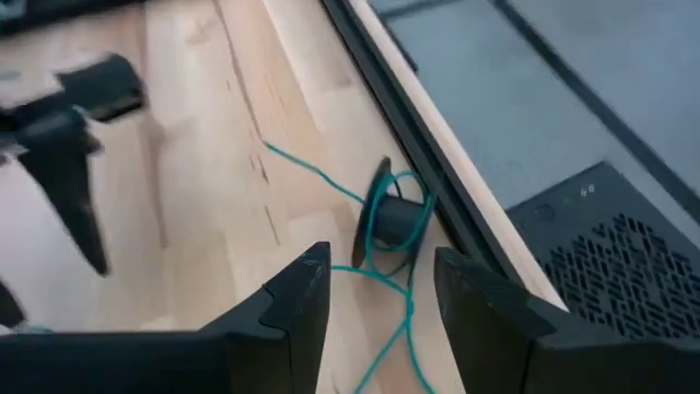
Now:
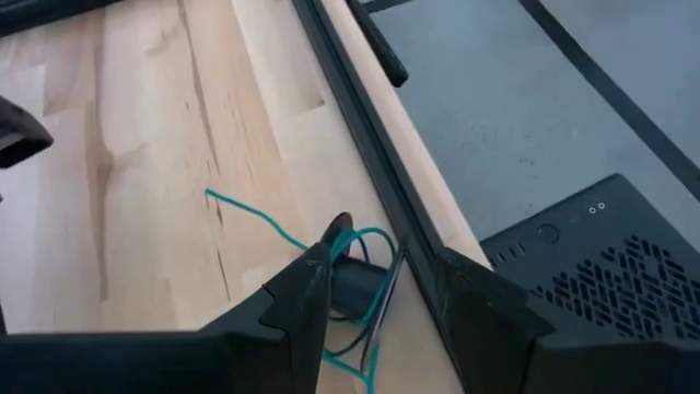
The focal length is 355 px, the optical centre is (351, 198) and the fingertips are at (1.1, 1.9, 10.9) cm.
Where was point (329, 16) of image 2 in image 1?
[357, 14]
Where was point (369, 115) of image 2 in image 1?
[397, 92]
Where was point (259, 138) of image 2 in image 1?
[296, 110]
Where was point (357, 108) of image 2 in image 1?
[386, 86]
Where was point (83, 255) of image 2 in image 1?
[141, 210]
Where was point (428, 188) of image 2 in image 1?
[452, 153]
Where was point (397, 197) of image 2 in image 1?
[428, 160]
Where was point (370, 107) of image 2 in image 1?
[398, 85]
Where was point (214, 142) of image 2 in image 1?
[255, 113]
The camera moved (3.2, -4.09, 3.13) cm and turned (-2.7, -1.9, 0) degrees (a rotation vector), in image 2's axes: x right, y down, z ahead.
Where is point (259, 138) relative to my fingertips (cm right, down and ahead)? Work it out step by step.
Match in image 1: (296, 110)
Lens distortion: small
With the camera's turn undone = (296, 110) rotated by (2.7, 1.9, 0) degrees = (307, 92)
Parallax in x = 307 - 259 = 48 px
Pixels from centre = 307 - 351 = -44 px
Depth = (focal length · move right - pixels from centre · move ahead) / parallax = (355 · 3.2 - (-44) · 3.13) / 48 = (1136 - (-137.72)) / 48 = 1273.72 / 48 = 26.5 cm
Right of the camera = (x - centre x) · depth / focal length = (259 - 351) · 26.5 / 355 = -6.9 cm
Down from the camera = (y - centre y) · depth / focal length = (138 - 198) · 26.5 / 355 = -4.5 cm
Offset = (right, down, depth) - fingertips = (-6.9, -4.5, 26.5) - (1.1, 1.9, 10.9) = (-8.0, -6.4, 15.6) cm
Between the fingers? no
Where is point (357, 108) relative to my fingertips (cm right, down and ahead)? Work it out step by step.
Match in image 1: (386, 86)
Lens distortion: small
With the camera's turn undone = (386, 86) rotated by (2.7, 1.9, 0) degrees = (399, 67)
Parallax in x = 399 - 357 = 42 px
Pixels from centre = 399 - 351 = 48 px
Depth = (focal length · move right - pixels from centre · move ahead) / parallax = (355 · 3.2 - 48 · 3.13) / 42 = (1136 - 150.24) / 42 = 985.76 / 42 = 23.5 cm
Right of the camera = (x - centre x) · depth / focal length = (357 - 351) · 23.5 / 355 = 0.4 cm
Down from the camera = (y - centre y) · depth / focal length = (108 - 198) · 23.5 / 355 = -6.0 cm
Offset = (right, down, depth) - fingertips = (0.4, -6.0, 23.5) - (1.1, 1.9, 10.9) = (-0.7, -7.9, 12.6) cm
Between the fingers? no
